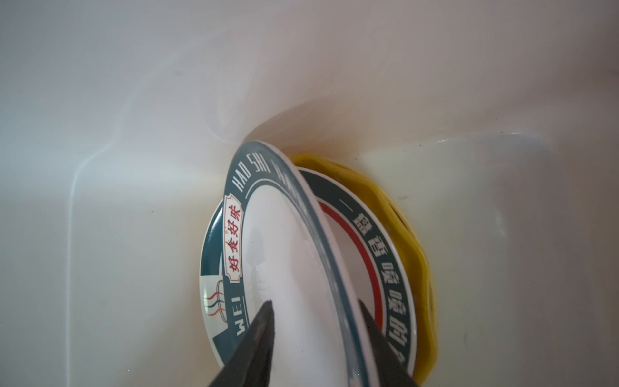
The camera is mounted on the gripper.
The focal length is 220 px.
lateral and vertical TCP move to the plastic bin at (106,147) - Left: 5 in, up: 2 in.
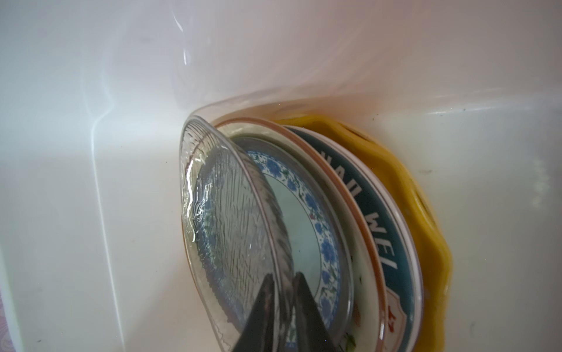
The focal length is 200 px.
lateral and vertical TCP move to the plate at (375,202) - Right: 2 in, up: 1 in.
